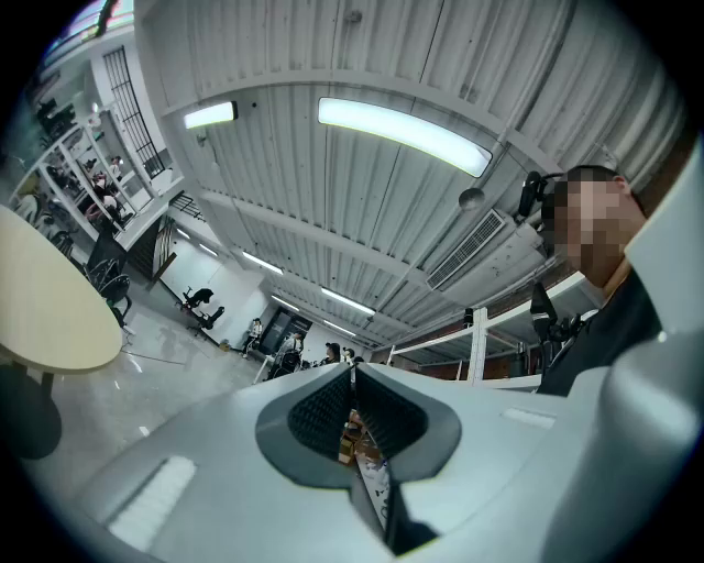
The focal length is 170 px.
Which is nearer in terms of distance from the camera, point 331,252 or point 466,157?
point 466,157

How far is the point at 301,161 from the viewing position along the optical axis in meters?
1.624

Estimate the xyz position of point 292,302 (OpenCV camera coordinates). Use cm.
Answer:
(-218.5, 83.0, 575.0)

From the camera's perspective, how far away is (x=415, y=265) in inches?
87.46

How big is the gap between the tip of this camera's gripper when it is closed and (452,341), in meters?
1.641

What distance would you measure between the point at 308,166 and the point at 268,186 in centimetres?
87.2

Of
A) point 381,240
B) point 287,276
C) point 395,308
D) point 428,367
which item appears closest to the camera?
point 381,240

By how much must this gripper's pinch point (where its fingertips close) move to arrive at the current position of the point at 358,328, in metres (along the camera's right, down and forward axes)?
(0.179, 1.630, 5.524)

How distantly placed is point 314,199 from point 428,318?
3.133 metres

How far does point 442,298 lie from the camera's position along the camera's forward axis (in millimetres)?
2601

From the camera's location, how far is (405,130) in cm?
79.1

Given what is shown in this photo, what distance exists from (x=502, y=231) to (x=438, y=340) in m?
1.208

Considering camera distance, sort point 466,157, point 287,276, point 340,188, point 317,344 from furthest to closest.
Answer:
1. point 317,344
2. point 287,276
3. point 340,188
4. point 466,157

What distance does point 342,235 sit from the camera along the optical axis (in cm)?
240.8

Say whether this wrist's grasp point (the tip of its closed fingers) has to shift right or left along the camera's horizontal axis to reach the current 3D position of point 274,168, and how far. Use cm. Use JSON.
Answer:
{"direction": "left", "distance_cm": 103.9}

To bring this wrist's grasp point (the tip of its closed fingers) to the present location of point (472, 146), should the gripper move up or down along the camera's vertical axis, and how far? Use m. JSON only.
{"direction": "up", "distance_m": 0.845}

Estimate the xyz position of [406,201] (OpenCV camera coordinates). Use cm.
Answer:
(55.8, -81.5, 158.6)

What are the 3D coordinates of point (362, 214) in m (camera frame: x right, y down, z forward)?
(0.120, -0.800, 1.953)

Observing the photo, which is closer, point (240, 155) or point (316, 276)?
point (240, 155)

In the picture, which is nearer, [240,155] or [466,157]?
[466,157]

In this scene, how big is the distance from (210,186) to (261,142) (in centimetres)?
213.9

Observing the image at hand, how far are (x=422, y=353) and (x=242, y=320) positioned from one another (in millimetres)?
5485

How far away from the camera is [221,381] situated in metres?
3.222

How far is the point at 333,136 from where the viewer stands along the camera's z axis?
4.224 ft

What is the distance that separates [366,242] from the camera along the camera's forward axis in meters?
2.322

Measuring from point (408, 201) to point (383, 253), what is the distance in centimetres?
90.1

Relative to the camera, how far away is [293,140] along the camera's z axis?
1.428 metres
